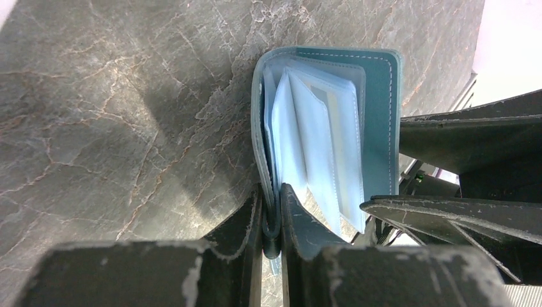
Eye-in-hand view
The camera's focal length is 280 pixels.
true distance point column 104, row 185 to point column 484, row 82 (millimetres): 677
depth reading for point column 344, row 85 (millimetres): 123
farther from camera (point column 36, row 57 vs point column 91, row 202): point column 91, row 202
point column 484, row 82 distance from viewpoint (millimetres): 551
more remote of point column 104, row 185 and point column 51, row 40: point column 104, row 185
